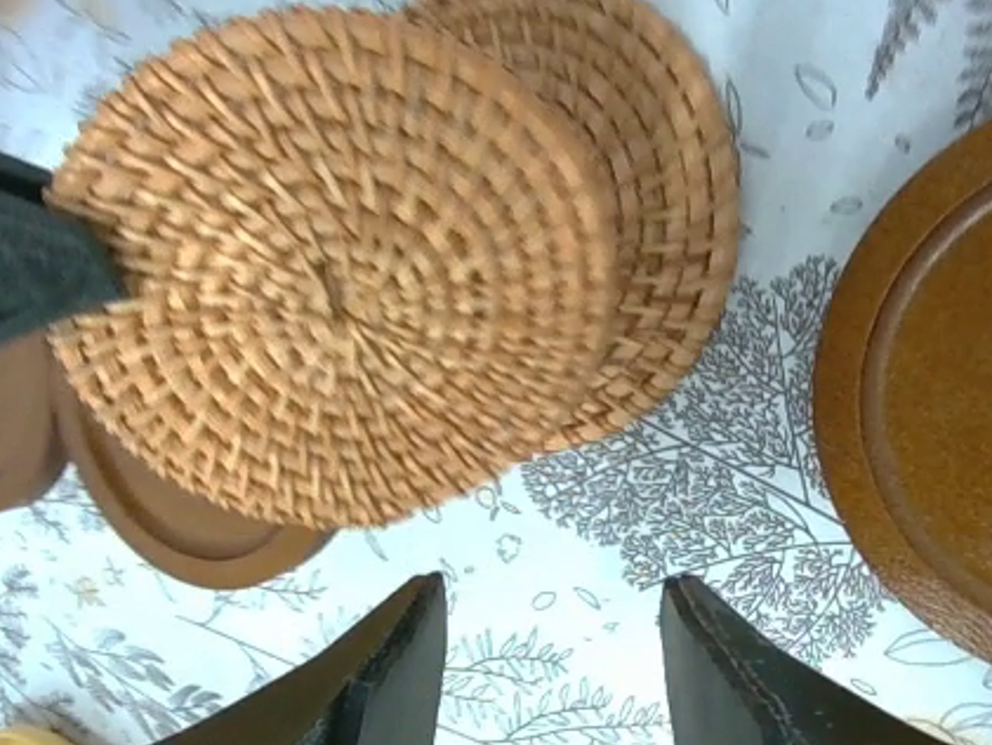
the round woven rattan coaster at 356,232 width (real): 7.8 centimeters
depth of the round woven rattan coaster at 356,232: 14.0 centimeters
